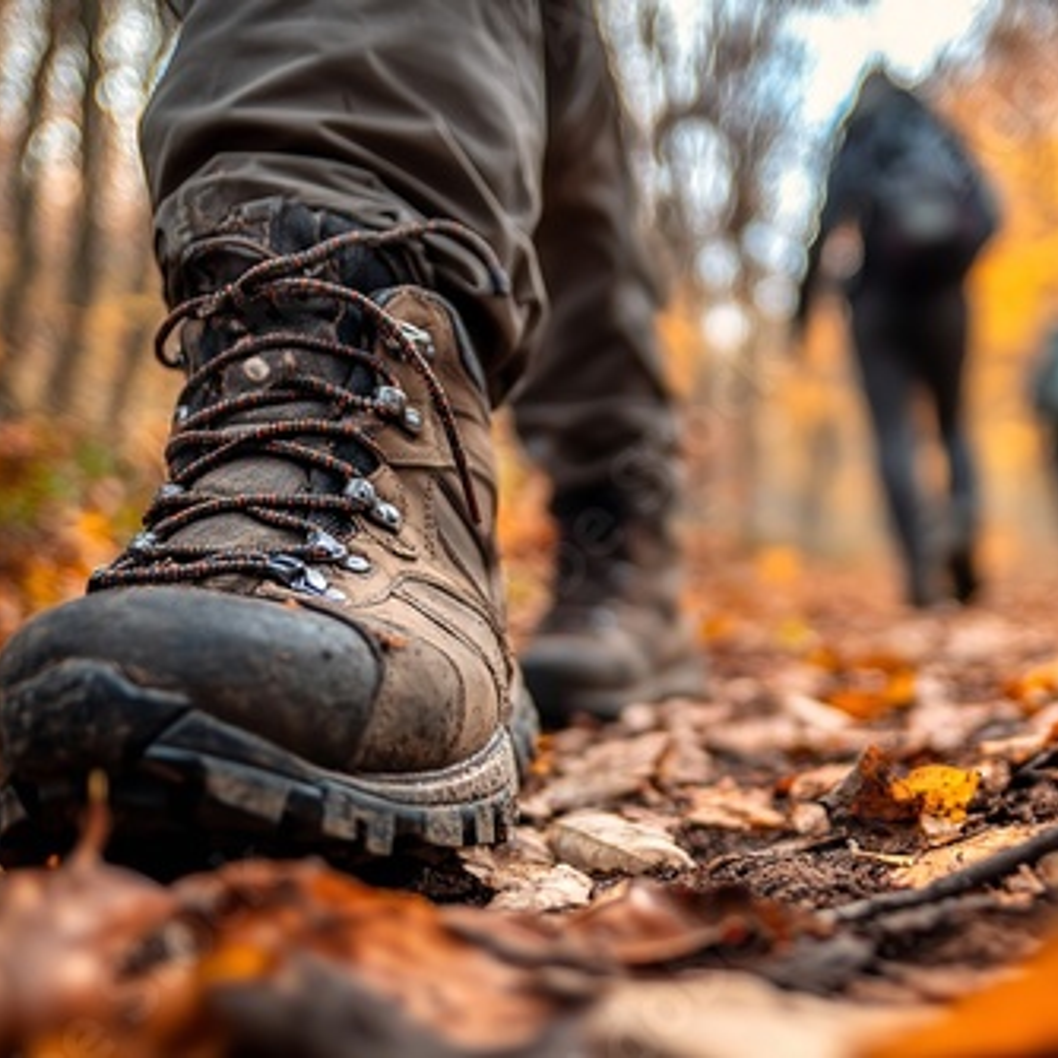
**Question:** What's the camera depth reading for the fallen branch? Give it in cm. Round it. Say it as you would aloud.
**Answer:** thirty-one centimetres

**Question:** Using depth, how far is pixel (283, 134) from the brown leather boot at (289, 587)? Give it in cm. Round it. Say it as you would aloud.
**Answer:** fifteen centimetres

**Question:** what is distance of the boot sole at (223, 783) to the camera
Give it in cm. Round it. Say it as you would aloud.
**Answer:** thirty-one centimetres

**Question:** What distance separates the brown leather boot at (289, 587) from the camera? Give it in cm. Round it. Say it as you would aloud.
**Answer:** thirty-six centimetres

**Question:** What's the z-distance of the boot lace at (296, 432) from the camera? Give it in cm. Round it. Say it as you would aloud.
**Answer:** forty centimetres

**Question:** I need to know if pixel (220, 118) is closer than 89 centimetres to the camera. Answer yes or no.
**Answer:** yes

**Question:** Camera distance of pixel (410, 289)? Give it in cm. Round it. Say it as you would aloud.
**Answer:** forty-two centimetres

**Question:** Pixel (283, 134) is how far from the camera? Give it in cm. Round it. Say it as you would aloud.
**Answer:** forty-three centimetres

